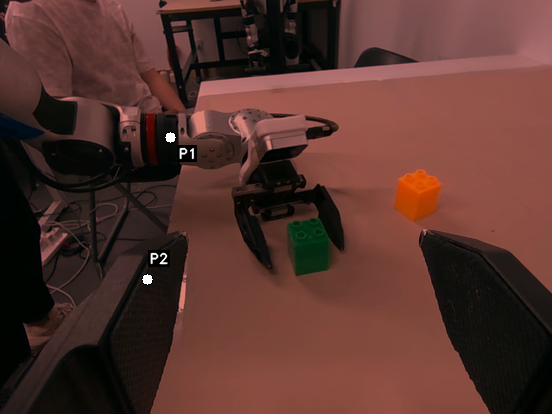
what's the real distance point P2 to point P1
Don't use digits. thirteen inches
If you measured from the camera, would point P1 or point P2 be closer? point P2
